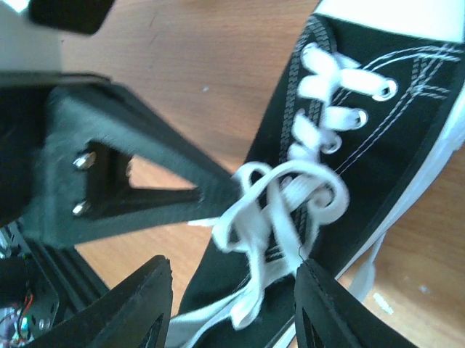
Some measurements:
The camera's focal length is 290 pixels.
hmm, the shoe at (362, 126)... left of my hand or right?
right

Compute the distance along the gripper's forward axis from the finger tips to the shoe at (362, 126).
approx. 5.6 cm

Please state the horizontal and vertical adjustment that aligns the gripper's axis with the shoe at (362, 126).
5.7 cm right, 3.5 cm up

